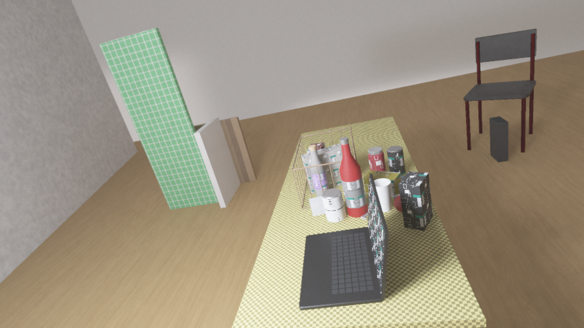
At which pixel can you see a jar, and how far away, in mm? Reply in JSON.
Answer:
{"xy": [377, 159], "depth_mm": 1485}

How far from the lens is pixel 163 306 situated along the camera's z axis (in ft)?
6.501

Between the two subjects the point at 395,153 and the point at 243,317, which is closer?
the point at 243,317

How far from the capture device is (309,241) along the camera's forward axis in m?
1.172

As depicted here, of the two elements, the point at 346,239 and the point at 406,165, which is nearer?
the point at 346,239

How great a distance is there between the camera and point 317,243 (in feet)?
3.762

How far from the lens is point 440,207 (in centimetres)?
221.8

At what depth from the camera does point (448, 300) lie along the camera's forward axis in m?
0.831

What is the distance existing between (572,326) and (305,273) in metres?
1.119

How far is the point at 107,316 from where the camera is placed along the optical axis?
2.014 metres

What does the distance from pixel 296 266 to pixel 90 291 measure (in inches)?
75.20

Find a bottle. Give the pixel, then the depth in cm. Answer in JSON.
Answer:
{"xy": [314, 172], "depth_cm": 141.5}

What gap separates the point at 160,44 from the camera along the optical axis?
2588mm

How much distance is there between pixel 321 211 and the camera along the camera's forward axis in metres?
1.329

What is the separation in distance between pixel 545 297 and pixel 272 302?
4.104ft

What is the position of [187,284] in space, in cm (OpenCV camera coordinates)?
(-65.1, 75.3, 211.2)

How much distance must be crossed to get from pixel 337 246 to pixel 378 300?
0.259 metres

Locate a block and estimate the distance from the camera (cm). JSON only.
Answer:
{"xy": [317, 205], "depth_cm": 131.9}

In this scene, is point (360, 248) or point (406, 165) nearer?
point (360, 248)

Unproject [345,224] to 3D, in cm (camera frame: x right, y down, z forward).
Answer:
(19.6, 21.9, 123.4)
